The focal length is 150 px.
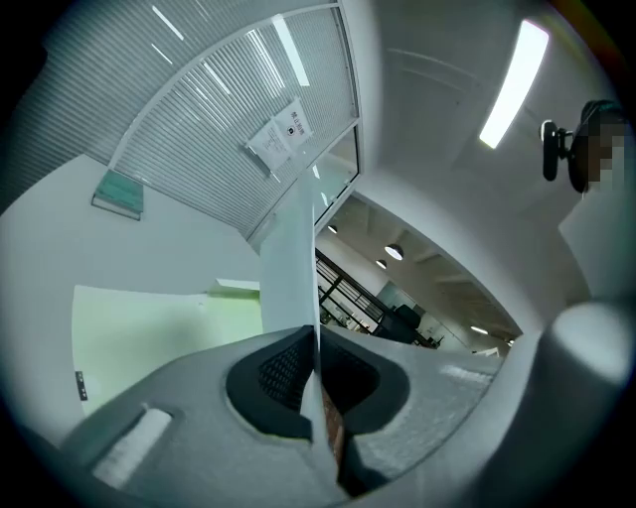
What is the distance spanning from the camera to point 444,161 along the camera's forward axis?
6.025 feet

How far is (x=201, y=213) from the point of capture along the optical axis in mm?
737

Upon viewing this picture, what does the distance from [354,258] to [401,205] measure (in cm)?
360.6

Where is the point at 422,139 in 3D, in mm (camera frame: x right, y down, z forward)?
(1778, -1904, 1825)

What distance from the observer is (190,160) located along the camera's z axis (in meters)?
0.576

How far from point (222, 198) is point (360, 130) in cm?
163.1

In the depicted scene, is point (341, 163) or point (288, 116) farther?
point (341, 163)

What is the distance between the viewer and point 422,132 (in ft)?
5.632

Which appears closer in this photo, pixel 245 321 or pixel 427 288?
pixel 245 321

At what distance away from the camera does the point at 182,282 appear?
302 millimetres

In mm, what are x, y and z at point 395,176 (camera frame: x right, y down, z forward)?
(1314, -1288, 2175)

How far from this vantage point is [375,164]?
221.3 centimetres

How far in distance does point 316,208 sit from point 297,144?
1.063 meters

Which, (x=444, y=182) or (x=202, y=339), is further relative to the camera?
(x=444, y=182)

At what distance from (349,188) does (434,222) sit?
1.420 meters

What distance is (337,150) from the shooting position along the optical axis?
1516 mm

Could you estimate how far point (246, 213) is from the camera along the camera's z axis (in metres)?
1.123
